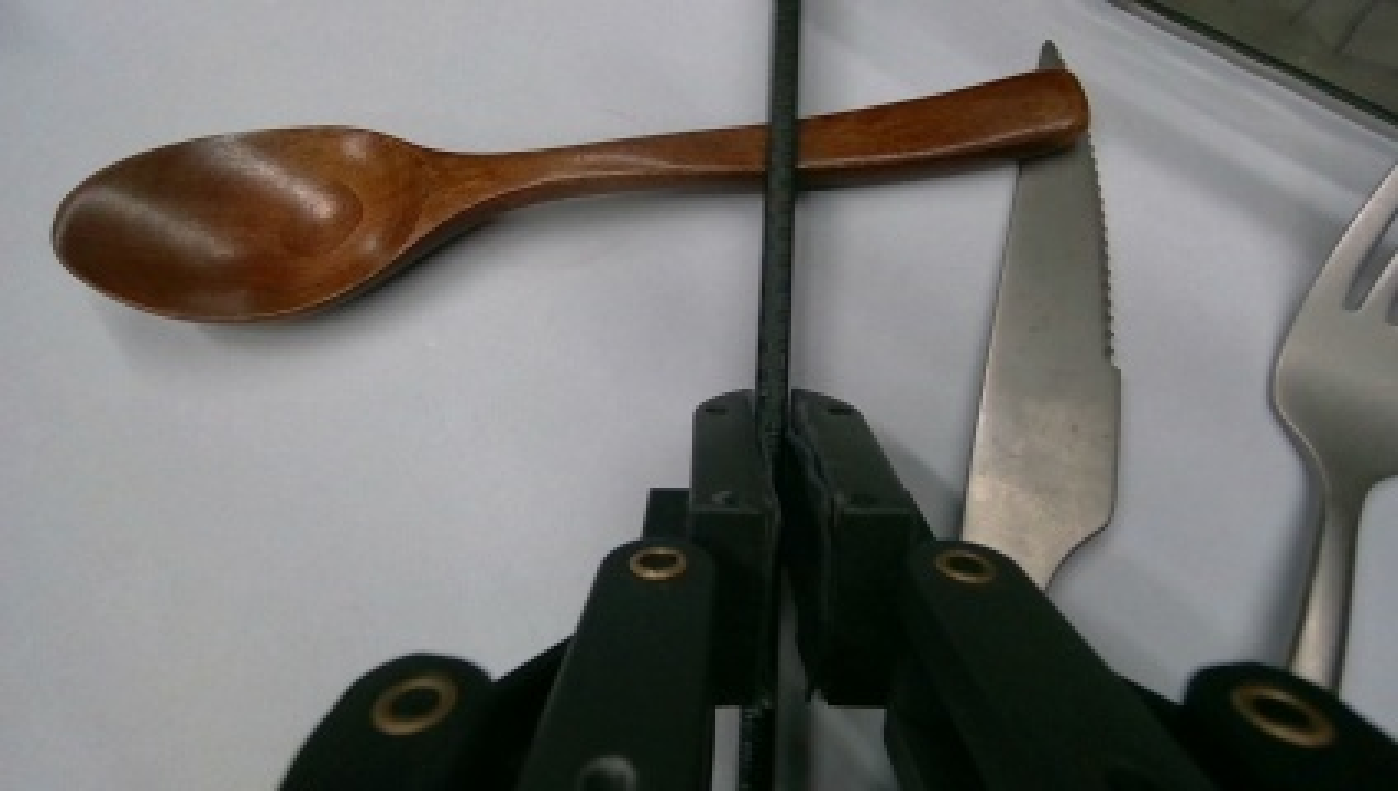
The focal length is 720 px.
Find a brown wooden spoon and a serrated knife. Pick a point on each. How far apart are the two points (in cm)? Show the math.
Brown wooden spoon: pixel (331, 199), depth ≈ 13.1 cm
Serrated knife: pixel (1056, 331), depth ≈ 11.5 cm
Gap across the image ≈ 12.8 cm
Depth gap = 13.1 − 11.5 = 1.6 cm
Distance = √(gap across the image² + depth gap²) = √(12.8² + 1.6²) = 12.9 cm
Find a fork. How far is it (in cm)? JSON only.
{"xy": [1343, 397], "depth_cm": 10.5}
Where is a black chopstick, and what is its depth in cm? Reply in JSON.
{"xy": [776, 199], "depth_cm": 12.2}
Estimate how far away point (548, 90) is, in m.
0.150
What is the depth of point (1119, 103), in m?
0.132
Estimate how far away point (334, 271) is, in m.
0.127
